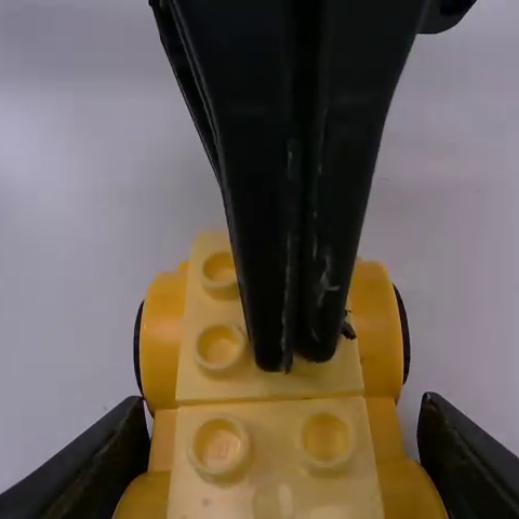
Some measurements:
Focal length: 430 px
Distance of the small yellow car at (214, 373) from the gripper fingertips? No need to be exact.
~3 centimetres
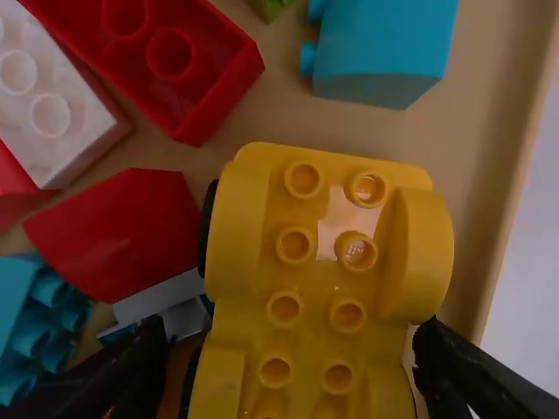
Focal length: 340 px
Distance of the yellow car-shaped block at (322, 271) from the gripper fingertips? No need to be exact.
~3 centimetres
